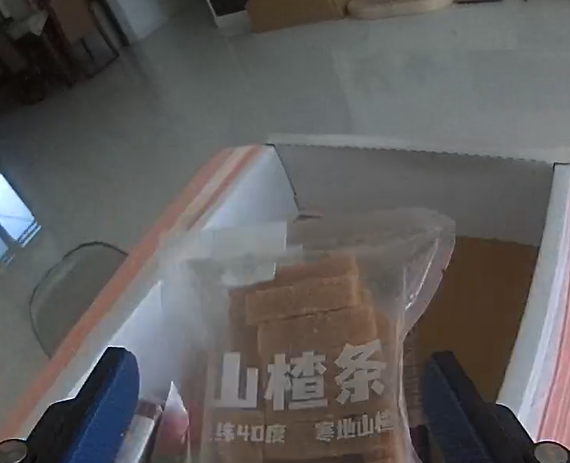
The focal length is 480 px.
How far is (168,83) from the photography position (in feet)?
9.401

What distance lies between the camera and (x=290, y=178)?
0.521m

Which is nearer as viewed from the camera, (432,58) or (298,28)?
(432,58)

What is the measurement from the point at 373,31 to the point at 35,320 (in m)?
2.170

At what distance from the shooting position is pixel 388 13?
93.54 inches

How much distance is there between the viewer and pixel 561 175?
31.7 centimetres

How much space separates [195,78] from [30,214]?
1.241 metres

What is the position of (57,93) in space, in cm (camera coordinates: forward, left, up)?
(390.4, 206.4, 125.2)

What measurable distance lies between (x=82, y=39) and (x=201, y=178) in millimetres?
3730

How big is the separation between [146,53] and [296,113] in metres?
2.243

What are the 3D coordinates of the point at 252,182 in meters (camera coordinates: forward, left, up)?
(0.483, 0.033, 0.049)

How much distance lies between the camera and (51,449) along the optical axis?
0.072m

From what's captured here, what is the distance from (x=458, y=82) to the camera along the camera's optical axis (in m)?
1.725

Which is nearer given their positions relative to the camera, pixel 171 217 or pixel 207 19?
pixel 171 217

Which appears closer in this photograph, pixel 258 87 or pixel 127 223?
pixel 127 223

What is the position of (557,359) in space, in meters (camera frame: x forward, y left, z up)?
(0.315, -0.208, -0.097)

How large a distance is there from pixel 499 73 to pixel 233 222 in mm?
1604

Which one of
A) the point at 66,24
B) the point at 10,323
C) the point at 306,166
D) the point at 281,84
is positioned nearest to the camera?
the point at 306,166

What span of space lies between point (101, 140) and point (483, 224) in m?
2.553

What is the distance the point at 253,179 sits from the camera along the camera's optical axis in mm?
485

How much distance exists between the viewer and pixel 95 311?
0.559m

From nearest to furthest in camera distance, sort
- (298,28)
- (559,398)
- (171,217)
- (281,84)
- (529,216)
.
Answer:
1. (559,398)
2. (529,216)
3. (171,217)
4. (281,84)
5. (298,28)

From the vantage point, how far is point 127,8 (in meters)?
3.830
